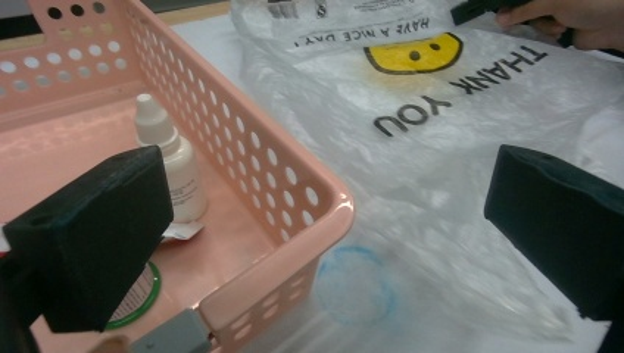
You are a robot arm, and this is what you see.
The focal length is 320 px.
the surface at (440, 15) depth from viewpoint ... 42.2 cm
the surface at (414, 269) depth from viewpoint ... 19.3 cm
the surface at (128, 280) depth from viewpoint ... 6.8 cm
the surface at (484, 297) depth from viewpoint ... 18.4 cm
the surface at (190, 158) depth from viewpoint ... 17.4 cm
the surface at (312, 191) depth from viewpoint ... 13.5 cm
